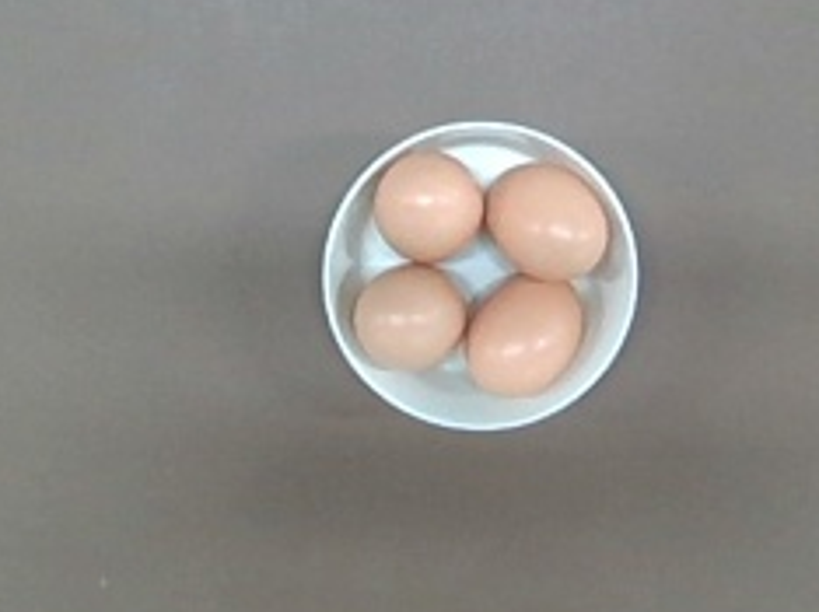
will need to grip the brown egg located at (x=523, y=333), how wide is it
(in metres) 0.043
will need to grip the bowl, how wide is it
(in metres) 0.121
